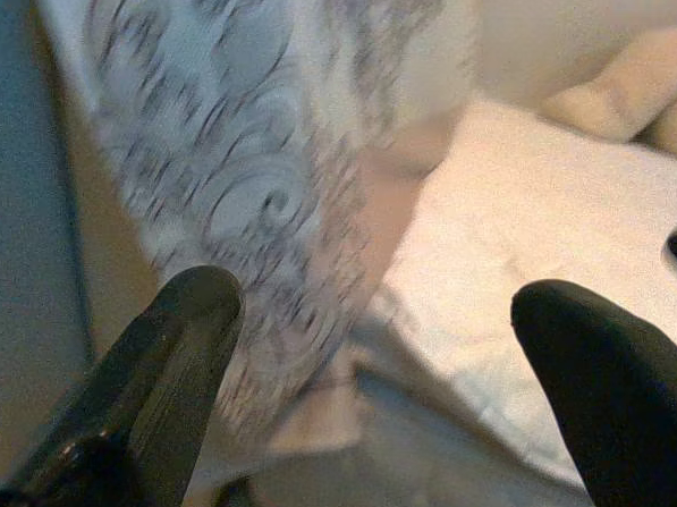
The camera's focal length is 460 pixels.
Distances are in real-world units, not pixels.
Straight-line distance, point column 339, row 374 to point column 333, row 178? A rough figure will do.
~160 mm
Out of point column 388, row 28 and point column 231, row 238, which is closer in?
Point column 231, row 238 is closest.
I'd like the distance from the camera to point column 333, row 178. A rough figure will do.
Somewhere near 372 mm.
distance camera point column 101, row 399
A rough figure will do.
The depth is 60 mm.
